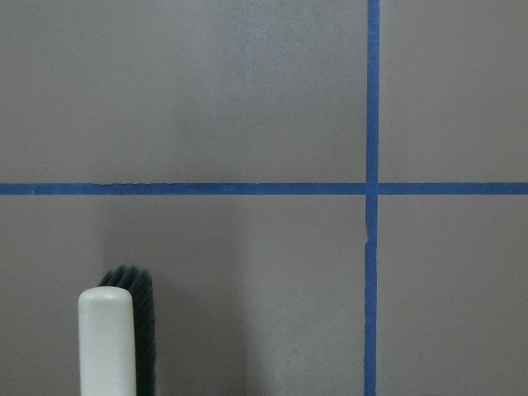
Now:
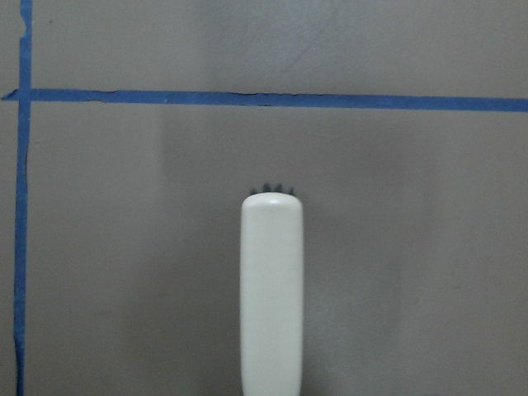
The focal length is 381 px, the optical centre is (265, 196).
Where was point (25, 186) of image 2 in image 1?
out of view
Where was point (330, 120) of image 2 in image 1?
[175, 206]
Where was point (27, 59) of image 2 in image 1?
out of view
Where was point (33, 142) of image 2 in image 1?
out of view
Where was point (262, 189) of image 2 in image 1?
[119, 266]
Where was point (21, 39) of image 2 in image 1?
out of view
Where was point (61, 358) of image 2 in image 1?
out of view
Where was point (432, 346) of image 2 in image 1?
out of view
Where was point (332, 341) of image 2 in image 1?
out of view
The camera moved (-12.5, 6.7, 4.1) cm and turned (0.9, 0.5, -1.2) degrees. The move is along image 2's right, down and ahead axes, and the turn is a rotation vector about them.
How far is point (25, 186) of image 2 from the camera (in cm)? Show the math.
Match in image 1: out of view, so can't triangulate
Estimated depth: about 28.3 cm
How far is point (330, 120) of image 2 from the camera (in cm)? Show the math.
Match in image 1: (175, 206)
Lens distortion: small
With the camera's turn undone = (175, 206) rotated by (-0.9, -0.5, 1.2) degrees = (171, 210)
Disparity in x = 171 - 330 = -159 px
Pixels from centre = 171 - 265 = -94 px
Depth = (focal length * move right - pixels from centre * move ahead) / disparity = (381 * (-12.5) - (-94) * 4.1) / (-159) = (-4762.5 - (-385.4)) / (-159) = -4377.1 / (-159) = 27.5 cm
